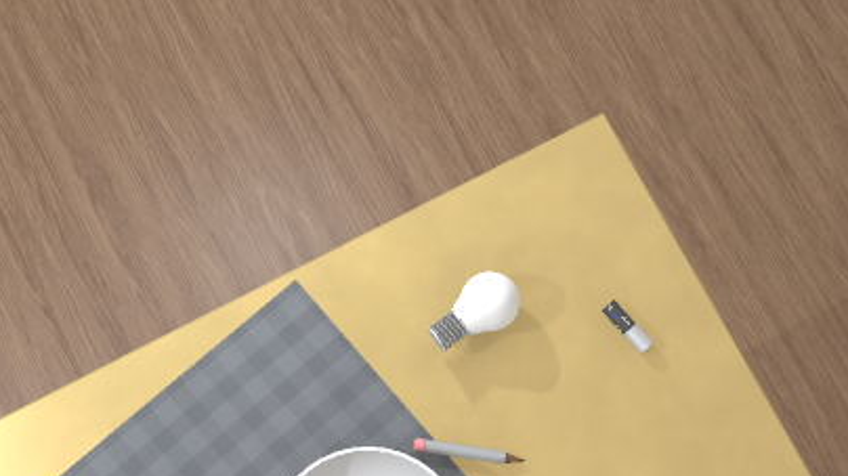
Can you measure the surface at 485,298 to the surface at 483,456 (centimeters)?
About 13.2cm
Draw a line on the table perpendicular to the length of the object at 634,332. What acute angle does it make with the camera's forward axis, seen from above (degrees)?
About 49°
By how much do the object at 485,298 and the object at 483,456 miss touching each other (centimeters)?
About 7.5cm
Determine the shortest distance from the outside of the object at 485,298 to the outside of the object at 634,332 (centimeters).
About 7.3cm
